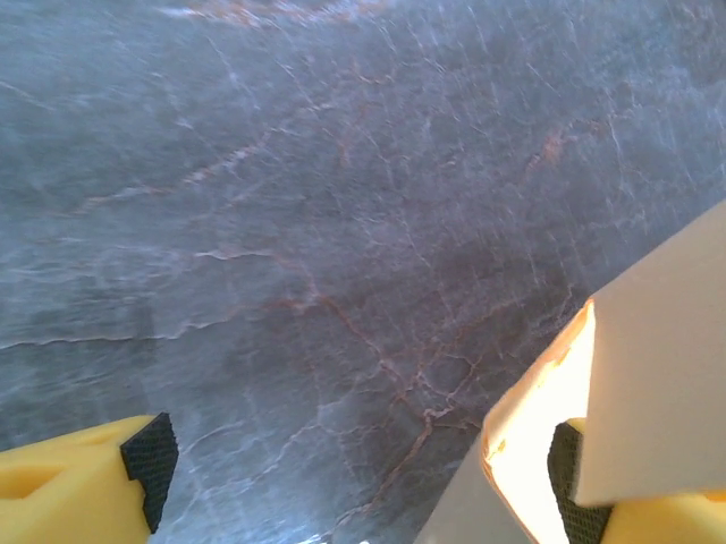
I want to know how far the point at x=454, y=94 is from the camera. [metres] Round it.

0.20

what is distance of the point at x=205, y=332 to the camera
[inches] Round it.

5

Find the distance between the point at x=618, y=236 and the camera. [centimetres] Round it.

25

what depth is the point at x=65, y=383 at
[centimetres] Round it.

12

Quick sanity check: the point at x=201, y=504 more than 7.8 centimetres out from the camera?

Yes.

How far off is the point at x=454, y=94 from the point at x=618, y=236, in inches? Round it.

5

